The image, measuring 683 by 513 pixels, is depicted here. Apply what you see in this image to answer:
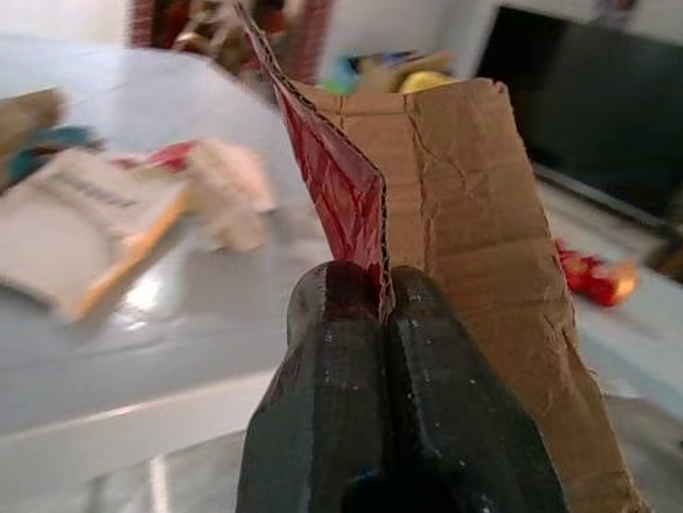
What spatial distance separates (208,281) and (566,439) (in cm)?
26.5

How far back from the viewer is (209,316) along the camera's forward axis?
31.3 cm

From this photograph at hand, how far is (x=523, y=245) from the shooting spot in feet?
0.44

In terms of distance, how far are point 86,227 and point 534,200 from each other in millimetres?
297

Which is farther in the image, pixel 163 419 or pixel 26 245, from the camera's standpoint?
pixel 26 245

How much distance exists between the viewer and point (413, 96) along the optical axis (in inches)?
6.18

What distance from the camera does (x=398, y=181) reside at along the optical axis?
0.15 meters

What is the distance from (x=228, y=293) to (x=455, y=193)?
0.22 metres

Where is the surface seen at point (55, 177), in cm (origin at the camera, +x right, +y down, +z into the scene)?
(-20.0, -5.5, 38.1)

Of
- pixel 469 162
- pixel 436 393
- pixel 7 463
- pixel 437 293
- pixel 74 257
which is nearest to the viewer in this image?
pixel 436 393

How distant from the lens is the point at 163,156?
45.8cm

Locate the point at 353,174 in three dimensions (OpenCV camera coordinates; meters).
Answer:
(0.003, -0.019, 0.130)

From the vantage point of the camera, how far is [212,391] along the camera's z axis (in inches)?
10.42

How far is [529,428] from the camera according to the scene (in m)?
0.06

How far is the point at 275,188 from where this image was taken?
498 millimetres

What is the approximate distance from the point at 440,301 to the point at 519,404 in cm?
2.5

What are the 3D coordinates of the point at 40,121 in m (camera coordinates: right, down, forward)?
(-0.238, -0.107, 0.429)

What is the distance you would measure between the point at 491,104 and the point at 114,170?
33.3 cm

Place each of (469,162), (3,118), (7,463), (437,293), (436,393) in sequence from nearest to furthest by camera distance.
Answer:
(436,393)
(437,293)
(469,162)
(7,463)
(3,118)

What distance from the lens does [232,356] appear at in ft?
0.94

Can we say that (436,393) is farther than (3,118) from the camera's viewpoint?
No

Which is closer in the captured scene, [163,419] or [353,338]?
[353,338]

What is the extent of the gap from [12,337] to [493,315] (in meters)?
0.24
